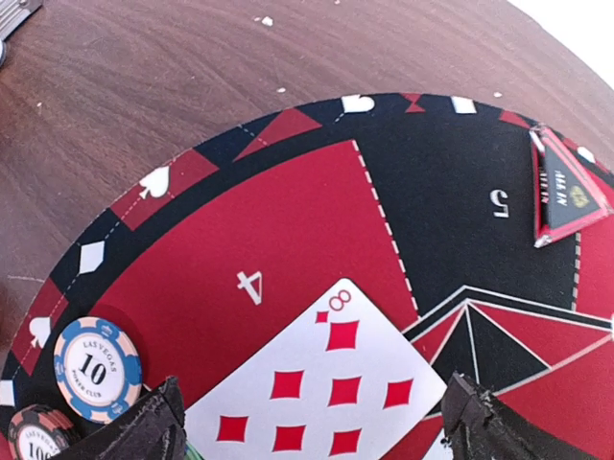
Along the camera's viewing axis, the card at (x=340, y=385) is 10.6 centimeters out.
The TCP must translate sideways to align with the card at (x=340, y=385), by 0.8 centimeters to the right.
